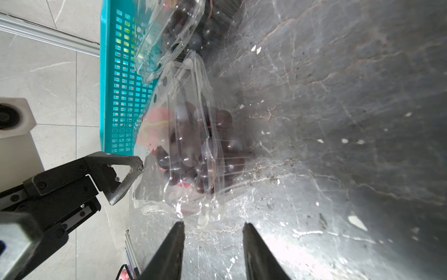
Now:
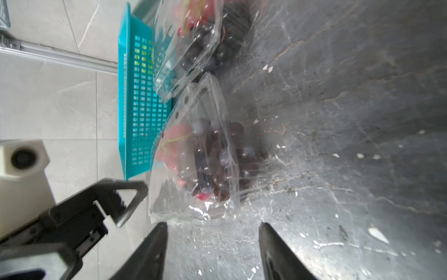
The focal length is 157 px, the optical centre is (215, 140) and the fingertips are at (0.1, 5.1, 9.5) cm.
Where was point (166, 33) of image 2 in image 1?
[148, 3]
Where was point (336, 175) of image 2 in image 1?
[319, 162]
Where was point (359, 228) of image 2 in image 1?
[338, 216]
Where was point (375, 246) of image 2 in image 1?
[353, 234]
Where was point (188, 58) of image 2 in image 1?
[172, 33]
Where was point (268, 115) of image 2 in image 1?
[254, 99]
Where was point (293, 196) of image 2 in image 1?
[275, 184]
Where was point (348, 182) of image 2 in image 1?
[330, 169]
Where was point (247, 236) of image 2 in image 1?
[228, 226]
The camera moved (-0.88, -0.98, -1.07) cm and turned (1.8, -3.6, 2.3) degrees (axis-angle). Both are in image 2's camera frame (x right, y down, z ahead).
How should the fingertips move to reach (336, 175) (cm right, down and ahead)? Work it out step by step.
Same point in image 1: (319, 162)
Lens distortion: small
Without the rotation = (319, 162) rotated by (-1.8, 3.6, -2.3) degrees = (335, 164)
Disparity in y = 164 - 175 = -11 px
Pixels from centre = 164 - 140 = 24 px
Depth = (focal length * move down - pixels from centre * move ahead) / disparity = (157 * (-0.98) - 24 * (-1.07)) / (-11) = (-153.86 - (-25.68)) / (-11) = -128.18 / (-11) = 11.7 cm
Right of the camera: about 9.1 cm
Down from the camera: about 2.4 cm
From the fingertips = (right, down, depth) - fingertips = (9.1, 2.4, 11.7) - (0.1, 5.1, 9.5) = (9.0, -2.7, 2.2) cm
Would the fingertips close on that exact spot? no
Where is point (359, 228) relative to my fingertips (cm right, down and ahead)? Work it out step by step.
Same point in image 1: (338, 216)
Lens distortion: small
Without the rotation = (338, 216) rotated by (-1.8, 3.6, -2.3) degrees = (360, 221)
Disparity in y = 221 - 228 = -7 px, too small to triangulate
Depth by eye: about 10.7 cm
Right of the camera: about 9.9 cm
Down from the camera: about 5.6 cm
From the fingertips = (right, down, depth) - fingertips = (9.9, 5.6, 10.7) - (0.1, 5.1, 9.5) = (9.8, 0.5, 1.2) cm
Would the fingertips close on that exact spot? no
